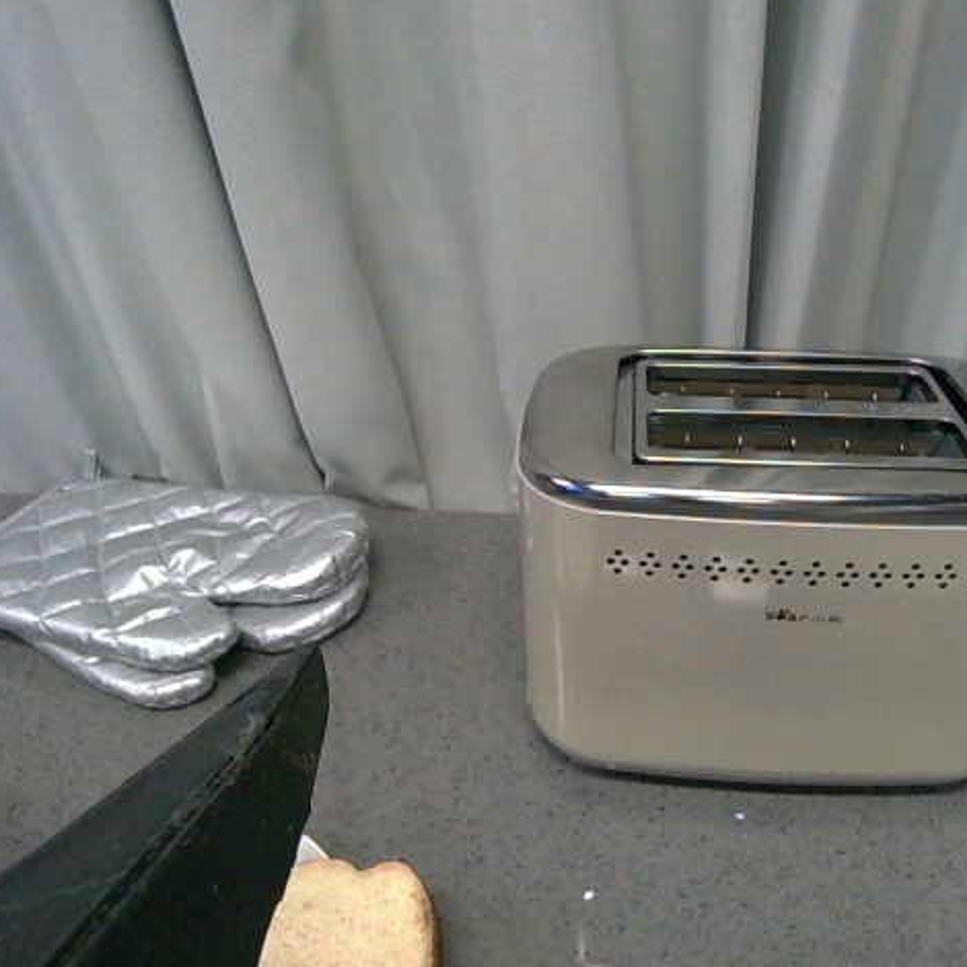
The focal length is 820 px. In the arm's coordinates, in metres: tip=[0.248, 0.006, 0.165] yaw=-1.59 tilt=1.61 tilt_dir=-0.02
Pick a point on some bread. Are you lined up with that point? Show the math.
Bread: at (346, 916)
Where the gripper would land if it went straight down: below the picture
Offset right in the picture ≈ -0.108 m
Offset up in the picture ≈ 0.128 m
Picture right, in the arm's axes = (cos(yaw), sin(yaw)) = (cos(-1.59), sin(-1.59)) = (-0.019, -1.000)
Picture up, in the arm's axes = (-sin(yaw), cos(yaw)) = (1.000, -0.019)
Move = offset right * picture right + offset up * picture up = -0.108 * (-0.019, -1.000) + 0.128 * (1.000, -0.019) = (0.130, 0.106) m
Target = tip + move = (0.248, 0.006) + (0.130, 0.106) = (0.378, 0.112) m
Distance to move = sqrt(0.130^2 + 0.106^2) = 0.168 m
Lined up (within 0.02 m)? 0.168 >= 0.02, so no
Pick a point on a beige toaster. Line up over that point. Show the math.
Beige toaster: at (795, 556)
Where the gripper would land if it went straight down: below the picture
Offset right in the picture ≈ 0.073 m
Offset up in the picture ≈ 0.200 m
Picture right, in the arm's axes = (cos(yaw), sin(yaw)) = (cos(-1.59), sin(-1.59)) = (-0.019, -1.000)
Picture up, in the arm's axes = (-sin(yaw), cos(yaw)) = (1.000, -0.019)
Move = offset right * picture right + offset up * picture up = 0.073 * (-0.019, -1.000) + 0.200 * (1.000, -0.019) = (0.199, -0.077) m
Target = tip + move = (0.248, 0.006) + (0.199, -0.077) = (0.447, -0.071) m
Distance to move = sqrt(0.199^2 + (-0.077)^2) = 0.213 m
Lined up already (within 0.02 m)? 0.213 >= 0.02, so no
